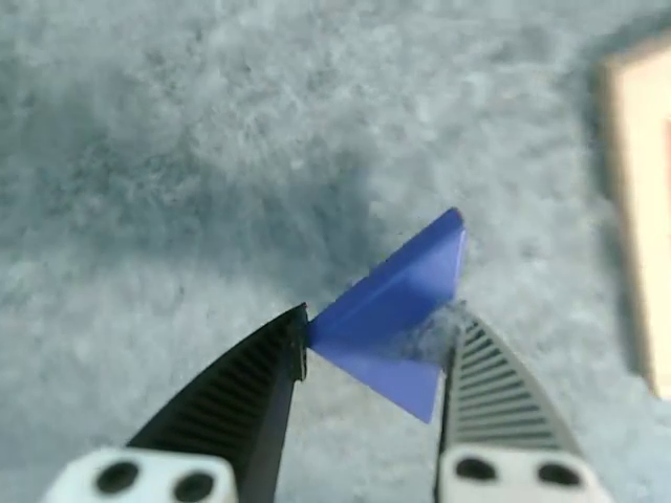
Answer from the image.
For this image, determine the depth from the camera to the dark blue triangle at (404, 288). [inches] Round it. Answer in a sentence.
The picture puts the dark blue triangle at (404, 288) at a depth of 4 inches.
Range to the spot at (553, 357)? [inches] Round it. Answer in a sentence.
Along the camera's viewing axis, the spot at (553, 357) is 6 inches out.
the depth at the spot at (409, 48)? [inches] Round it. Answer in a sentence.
The distance from the camera to the spot at (409, 48) is 4 inches.
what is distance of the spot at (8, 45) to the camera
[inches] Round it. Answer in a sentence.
The range from the camera to the spot at (8, 45) is 4 inches.
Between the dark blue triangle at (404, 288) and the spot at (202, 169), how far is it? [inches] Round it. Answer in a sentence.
The distance of the spot at (202, 169) from the dark blue triangle at (404, 288) is about 2 inches.
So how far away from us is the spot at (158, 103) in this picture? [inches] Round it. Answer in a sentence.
Judging by eye, the spot at (158, 103) is 4 inches from the camera.
